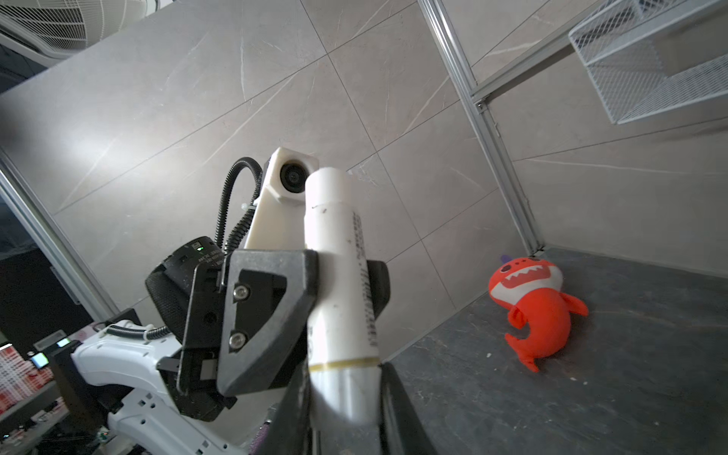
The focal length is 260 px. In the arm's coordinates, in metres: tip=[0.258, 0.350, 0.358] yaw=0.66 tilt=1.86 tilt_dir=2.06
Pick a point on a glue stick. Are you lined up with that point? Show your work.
Glue stick: pixel (334, 255)
Going straight down, the gripper lands at: (345, 373)
Gap right in the picture ~ 0.016 m (measured in the arm's xy plane; from this camera angle, the point appears left of the landing spot)
Gap up in the picture ~ 0.005 m
Picture right, in the arm's axes = (cos(yaw), sin(yaw)) = (cos(0.66), sin(0.66)) = (0.790, 0.613)
Picture up, in the arm's axes = (-sin(yaw), cos(yaw)) = (-0.613, 0.790)
Move = gap right * picture right + gap up * picture up = 0.016 * (0.790, 0.613) + 0.005 * (-0.613, 0.790) = (0.010, 0.014) m
Goal = tip + move = (0.258, 0.350) + (0.010, 0.014) = (0.268, 0.364) m
Length of the move = sqrt(0.010**2 + 0.014**2) = 0.017 m
Lined up (within 0.02 m)? 0.017 < 0.02, so yes
